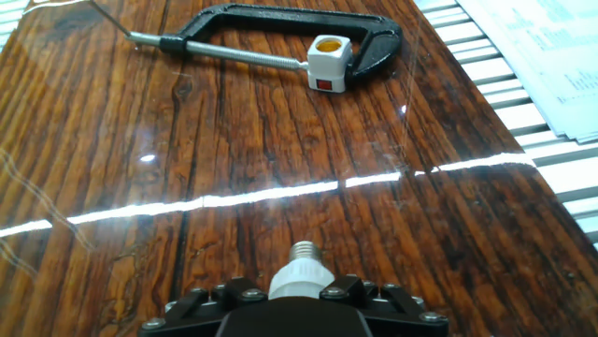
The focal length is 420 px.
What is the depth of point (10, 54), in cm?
62.5
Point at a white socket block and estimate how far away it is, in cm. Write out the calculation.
Location: (327, 62)
Opposite edges: (324, 90), (332, 36)
Span in pixels = √((332 − 324)² + (90 − 36)²) = 55 px
Physical span ≈ 6.0 cm
Distance from the camera = focal length × physical span ÷ span in pixels = 420 × 6.0 ÷ 55 = 45.8 cm
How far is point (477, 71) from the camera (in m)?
0.471
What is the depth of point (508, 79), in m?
0.457
